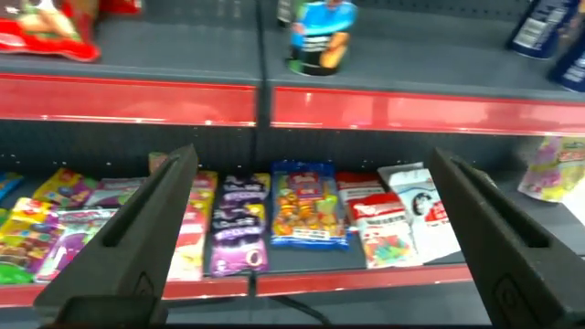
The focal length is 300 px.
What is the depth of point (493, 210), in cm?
9.3
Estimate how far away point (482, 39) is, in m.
0.47
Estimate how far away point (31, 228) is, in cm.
59.1
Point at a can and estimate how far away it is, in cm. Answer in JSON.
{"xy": [325, 16], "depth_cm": 27.4}
